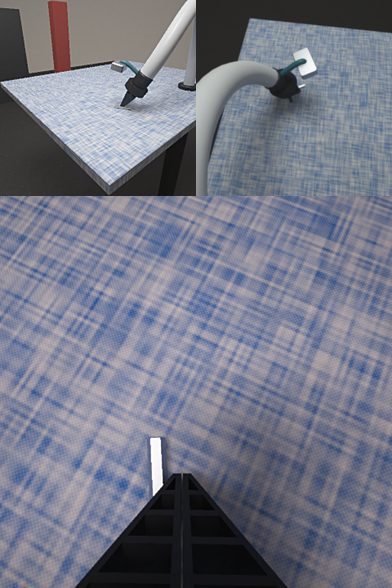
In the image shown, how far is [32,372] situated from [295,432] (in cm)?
15.2

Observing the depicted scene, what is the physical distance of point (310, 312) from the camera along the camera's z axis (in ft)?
0.507

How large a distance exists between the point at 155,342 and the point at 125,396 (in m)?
0.037

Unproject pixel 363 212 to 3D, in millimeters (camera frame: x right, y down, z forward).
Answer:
(112, -122, 175)

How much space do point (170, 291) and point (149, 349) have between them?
41 millimetres

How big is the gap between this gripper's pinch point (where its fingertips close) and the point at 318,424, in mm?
80

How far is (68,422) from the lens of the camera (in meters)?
0.128

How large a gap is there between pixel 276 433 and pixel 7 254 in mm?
201

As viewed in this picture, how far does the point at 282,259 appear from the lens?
0.162 m

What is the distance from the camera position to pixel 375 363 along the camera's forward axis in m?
0.150

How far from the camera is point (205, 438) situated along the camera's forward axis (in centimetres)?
13.2

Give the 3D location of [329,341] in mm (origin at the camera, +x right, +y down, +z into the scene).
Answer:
(78, -30, 151)

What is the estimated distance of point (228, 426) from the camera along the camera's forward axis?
135 millimetres

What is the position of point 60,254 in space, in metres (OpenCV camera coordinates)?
(-0.089, -0.090, 0.152)

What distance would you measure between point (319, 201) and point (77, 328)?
0.604 ft

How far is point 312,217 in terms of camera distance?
171mm

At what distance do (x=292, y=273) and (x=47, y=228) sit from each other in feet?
0.541

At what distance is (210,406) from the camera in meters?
0.137

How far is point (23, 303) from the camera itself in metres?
0.142
